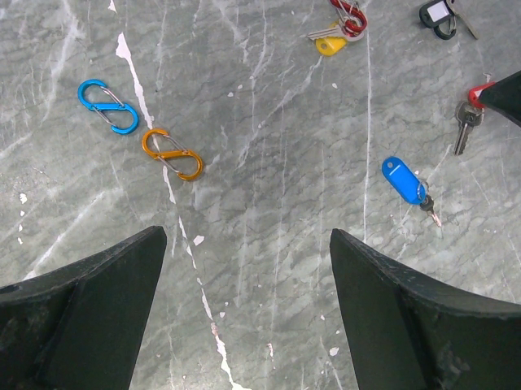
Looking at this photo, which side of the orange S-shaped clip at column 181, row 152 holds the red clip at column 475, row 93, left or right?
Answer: Right.
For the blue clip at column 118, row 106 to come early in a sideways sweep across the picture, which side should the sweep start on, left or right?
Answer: Left.
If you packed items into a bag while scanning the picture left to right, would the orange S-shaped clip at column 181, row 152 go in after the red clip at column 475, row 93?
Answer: No.
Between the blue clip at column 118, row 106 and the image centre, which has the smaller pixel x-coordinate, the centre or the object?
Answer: The object.
